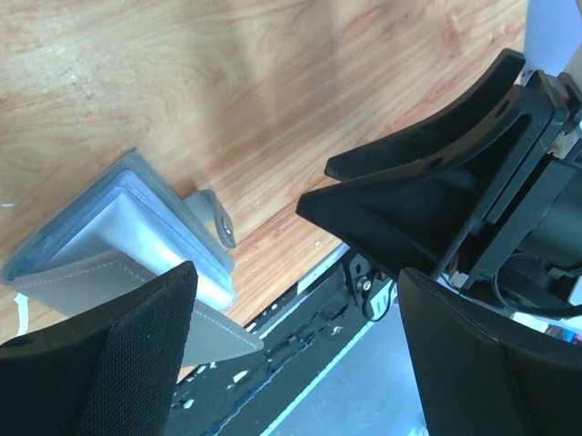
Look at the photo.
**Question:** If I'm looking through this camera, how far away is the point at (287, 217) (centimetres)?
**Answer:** 29.0cm

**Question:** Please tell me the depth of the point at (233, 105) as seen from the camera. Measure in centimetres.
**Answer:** 22.9cm

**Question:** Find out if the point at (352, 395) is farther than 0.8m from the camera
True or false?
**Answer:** False

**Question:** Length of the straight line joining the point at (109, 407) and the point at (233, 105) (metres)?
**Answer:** 0.182m

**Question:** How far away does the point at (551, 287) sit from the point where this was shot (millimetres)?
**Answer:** 292mm

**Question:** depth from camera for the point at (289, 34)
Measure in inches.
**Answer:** 9.4in

